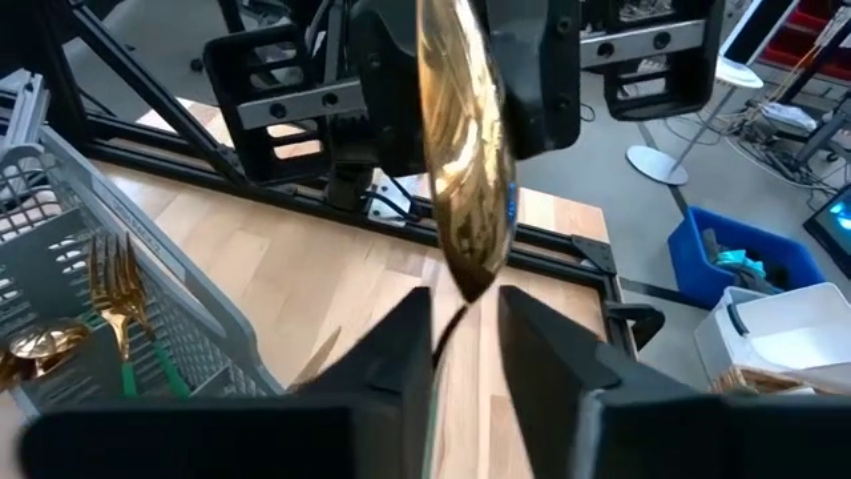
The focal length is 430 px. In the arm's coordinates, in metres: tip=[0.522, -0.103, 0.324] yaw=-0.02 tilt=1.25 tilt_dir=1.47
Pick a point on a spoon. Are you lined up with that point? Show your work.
Spoon: pixel (464, 173)
Spot straight below the gripper: (465, 310)
Gap right in the picture ≈ -0.011 m
Gap up in the picture ≈ 0.005 m
Picture right, in the arm's axes = (cos(yaw), sin(yaw)) = (cos(-0.02), sin(-0.02)) = (1.000, -0.020)
Picture up, in the arm's axes = (-sin(yaw), cos(yaw)) = (0.020, 1.000)
Move = gap right × picture right + gap up × picture up = -0.011 × (1.000, -0.020) + 0.005 × (0.020, 1.000) = (-0.011, 0.005) m
New position = tip + move = (0.522, -0.103) + (-0.011, 0.005) = (0.511, -0.098) m
Distance to move = √((-0.011)² + 0.005²) = 0.012 m
Lined up (within 0.02 m)? 0.012 < 0.02, so yes
